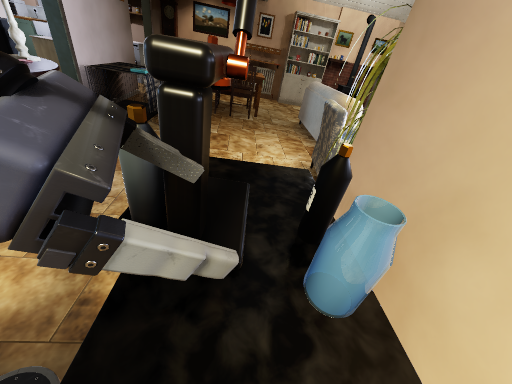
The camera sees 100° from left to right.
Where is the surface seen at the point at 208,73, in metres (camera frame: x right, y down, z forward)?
(-0.047, -0.116, 0.209)

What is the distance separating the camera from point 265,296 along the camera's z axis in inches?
13.08

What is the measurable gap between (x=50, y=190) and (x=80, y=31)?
4027 millimetres

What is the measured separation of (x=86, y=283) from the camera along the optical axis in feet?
3.725

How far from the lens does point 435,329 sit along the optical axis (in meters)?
0.436

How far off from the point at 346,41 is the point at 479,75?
22.288 feet

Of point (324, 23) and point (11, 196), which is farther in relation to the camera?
point (324, 23)

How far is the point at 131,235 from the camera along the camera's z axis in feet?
0.313

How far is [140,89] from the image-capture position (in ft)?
15.867

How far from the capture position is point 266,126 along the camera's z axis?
13.410 ft

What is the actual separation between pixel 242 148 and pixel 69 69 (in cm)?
246.1

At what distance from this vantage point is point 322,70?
19.739 feet

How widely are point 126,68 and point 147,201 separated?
12.581ft

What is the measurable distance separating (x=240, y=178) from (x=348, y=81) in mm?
6842

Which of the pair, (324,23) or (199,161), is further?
(324,23)

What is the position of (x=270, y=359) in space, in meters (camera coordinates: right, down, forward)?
(0.018, 0.208, 0.265)

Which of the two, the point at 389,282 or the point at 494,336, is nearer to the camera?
the point at 494,336

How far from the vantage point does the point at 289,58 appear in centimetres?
575.3

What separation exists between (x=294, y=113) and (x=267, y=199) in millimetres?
5394

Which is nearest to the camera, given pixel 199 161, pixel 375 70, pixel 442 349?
pixel 199 161

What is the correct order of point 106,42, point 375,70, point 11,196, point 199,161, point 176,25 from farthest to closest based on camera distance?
1. point 176,25
2. point 106,42
3. point 375,70
4. point 199,161
5. point 11,196

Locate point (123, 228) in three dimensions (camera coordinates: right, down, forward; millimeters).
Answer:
(-58, 16, 94)

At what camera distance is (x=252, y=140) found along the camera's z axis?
3.333 metres
